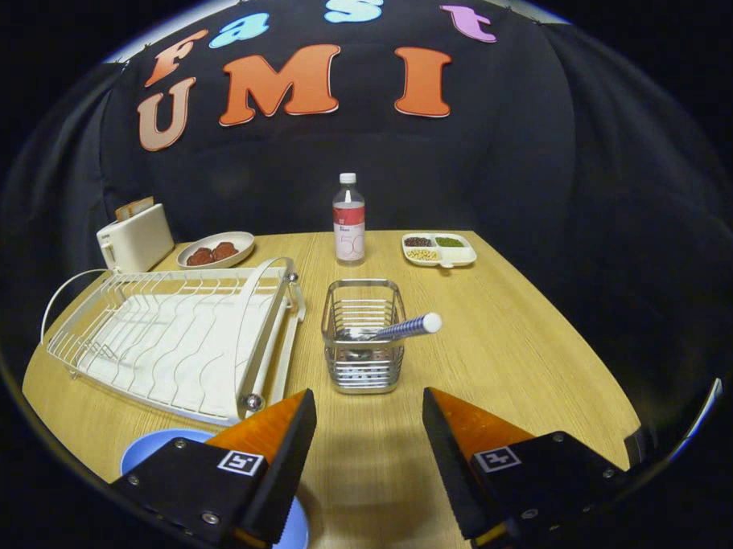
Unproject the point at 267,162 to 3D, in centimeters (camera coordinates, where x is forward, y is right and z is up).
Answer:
(62.3, -26.7, 35.3)

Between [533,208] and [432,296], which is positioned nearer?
[432,296]

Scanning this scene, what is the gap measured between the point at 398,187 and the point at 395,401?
24.05 inches

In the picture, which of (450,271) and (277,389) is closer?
(277,389)

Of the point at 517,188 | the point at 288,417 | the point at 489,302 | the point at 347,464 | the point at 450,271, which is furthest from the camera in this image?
the point at 517,188

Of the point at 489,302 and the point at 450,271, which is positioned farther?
the point at 450,271

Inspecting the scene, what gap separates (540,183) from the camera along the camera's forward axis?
0.621m

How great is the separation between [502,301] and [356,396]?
0.287 meters

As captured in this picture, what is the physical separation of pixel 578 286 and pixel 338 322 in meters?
0.706

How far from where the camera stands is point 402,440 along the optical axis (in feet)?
0.635

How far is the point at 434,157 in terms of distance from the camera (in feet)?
2.064

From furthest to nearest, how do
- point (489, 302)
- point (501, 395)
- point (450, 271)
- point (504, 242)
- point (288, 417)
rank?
point (504, 242) > point (450, 271) > point (489, 302) > point (501, 395) > point (288, 417)

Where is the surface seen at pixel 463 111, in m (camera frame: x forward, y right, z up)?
(0.549, 0.261, 0.516)

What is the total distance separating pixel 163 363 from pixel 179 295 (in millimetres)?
161

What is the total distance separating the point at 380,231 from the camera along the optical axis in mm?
674

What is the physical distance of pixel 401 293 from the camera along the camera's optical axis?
40.7 centimetres

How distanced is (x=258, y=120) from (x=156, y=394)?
2.415 feet

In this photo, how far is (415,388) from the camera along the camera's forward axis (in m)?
0.250

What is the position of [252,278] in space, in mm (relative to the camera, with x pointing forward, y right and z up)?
(211, -98, -3)

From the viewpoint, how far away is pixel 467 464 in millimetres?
61

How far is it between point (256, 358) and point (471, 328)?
272mm

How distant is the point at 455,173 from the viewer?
0.653 m

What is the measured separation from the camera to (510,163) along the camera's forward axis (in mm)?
607
